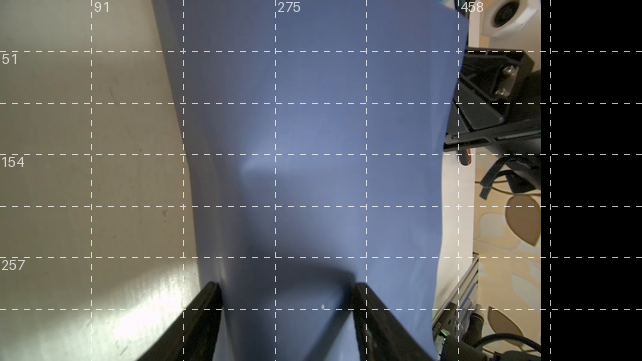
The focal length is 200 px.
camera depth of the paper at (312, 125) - 0.067 metres
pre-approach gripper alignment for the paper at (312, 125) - Right by 0.009 metres, then up by 0.073 metres
